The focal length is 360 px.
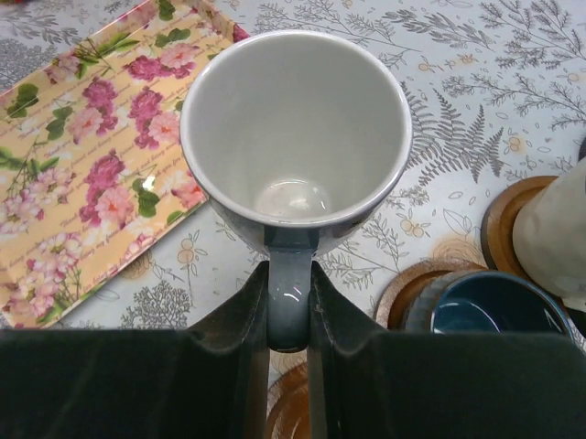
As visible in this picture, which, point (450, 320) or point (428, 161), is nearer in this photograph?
point (450, 320)

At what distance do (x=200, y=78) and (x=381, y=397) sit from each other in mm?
103

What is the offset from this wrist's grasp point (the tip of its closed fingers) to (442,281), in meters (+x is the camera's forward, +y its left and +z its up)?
(0.061, -0.089, -0.015)

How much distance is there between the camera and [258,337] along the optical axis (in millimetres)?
77

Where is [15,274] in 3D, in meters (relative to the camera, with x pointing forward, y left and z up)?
(0.279, 0.219, -0.040)

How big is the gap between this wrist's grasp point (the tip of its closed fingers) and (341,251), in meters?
0.135

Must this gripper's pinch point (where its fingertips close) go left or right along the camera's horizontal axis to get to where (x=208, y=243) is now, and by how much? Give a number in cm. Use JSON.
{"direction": "left", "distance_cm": 6.6}

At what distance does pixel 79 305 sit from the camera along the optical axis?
0.858 feet

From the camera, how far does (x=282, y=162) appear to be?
151 millimetres

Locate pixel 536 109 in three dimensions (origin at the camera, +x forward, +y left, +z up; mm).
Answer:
(315, -215, 101)

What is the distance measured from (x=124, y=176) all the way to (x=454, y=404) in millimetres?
319

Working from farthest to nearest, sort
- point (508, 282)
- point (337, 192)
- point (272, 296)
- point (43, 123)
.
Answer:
point (43, 123)
point (508, 282)
point (337, 192)
point (272, 296)

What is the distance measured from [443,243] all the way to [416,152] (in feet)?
0.269

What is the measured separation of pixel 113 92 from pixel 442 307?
335 millimetres

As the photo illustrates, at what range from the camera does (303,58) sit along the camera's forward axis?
120 millimetres

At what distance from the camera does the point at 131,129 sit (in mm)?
317

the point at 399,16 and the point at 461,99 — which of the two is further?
the point at 399,16

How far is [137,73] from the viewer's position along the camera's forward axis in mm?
339

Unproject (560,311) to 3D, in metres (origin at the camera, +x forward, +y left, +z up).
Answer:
(0.190, -0.143, -0.047)

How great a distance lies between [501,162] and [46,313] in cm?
38.1

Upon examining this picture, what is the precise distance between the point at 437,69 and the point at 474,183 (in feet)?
0.388

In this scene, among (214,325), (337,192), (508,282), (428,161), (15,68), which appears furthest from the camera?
(15,68)

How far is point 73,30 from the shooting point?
1.205 feet

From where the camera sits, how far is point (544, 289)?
0.829 ft

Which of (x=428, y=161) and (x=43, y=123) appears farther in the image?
(x=43, y=123)

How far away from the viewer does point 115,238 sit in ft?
0.937

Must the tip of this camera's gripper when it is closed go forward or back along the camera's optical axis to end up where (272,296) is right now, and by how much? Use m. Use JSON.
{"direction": "back", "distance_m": 0.039}
